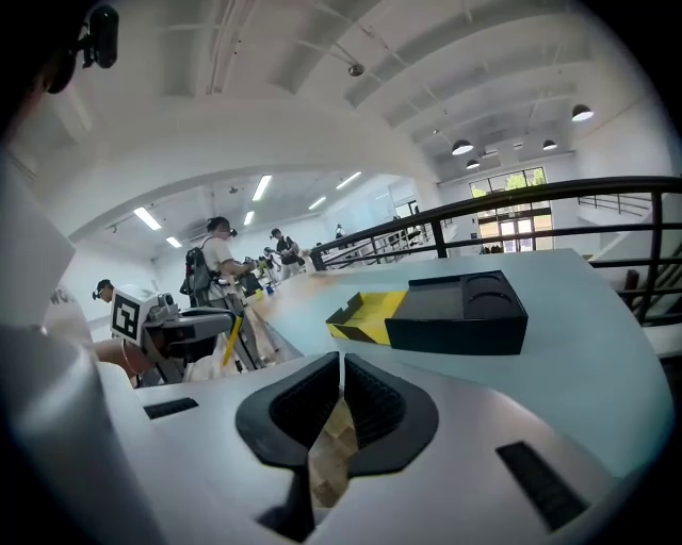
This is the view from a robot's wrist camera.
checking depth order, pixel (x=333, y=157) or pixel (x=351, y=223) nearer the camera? Pixel (x=333, y=157).
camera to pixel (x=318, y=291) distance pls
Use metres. Approximately 1.01 meters.
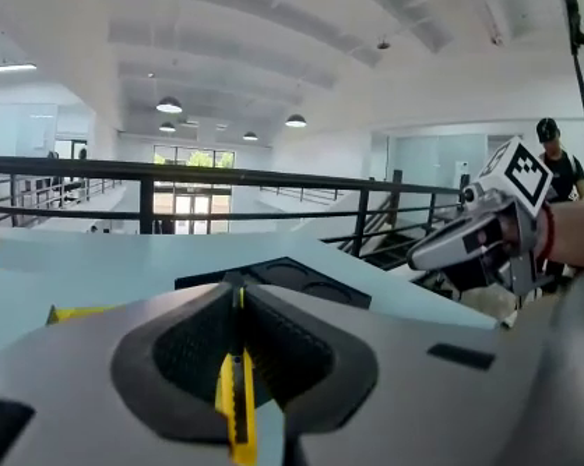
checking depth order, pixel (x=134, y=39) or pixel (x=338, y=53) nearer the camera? Pixel (x=134, y=39).
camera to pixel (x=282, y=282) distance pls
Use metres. Approximately 0.38 meters.
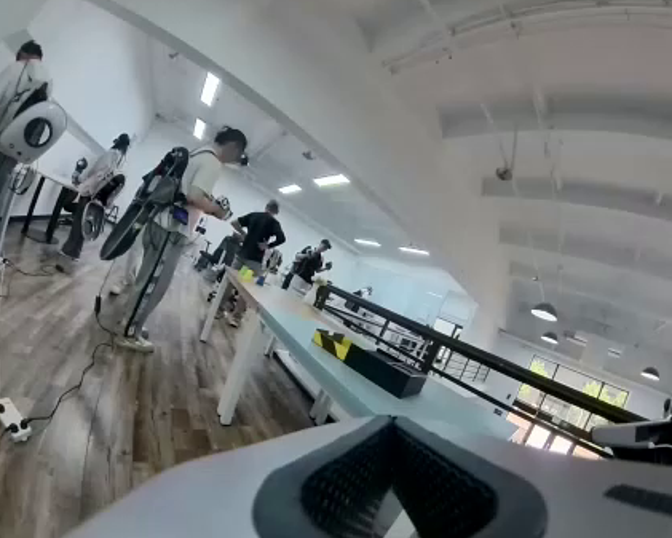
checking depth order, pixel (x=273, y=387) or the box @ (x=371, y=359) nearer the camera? The box @ (x=371, y=359).
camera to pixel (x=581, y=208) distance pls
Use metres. Approximately 2.48 meters.
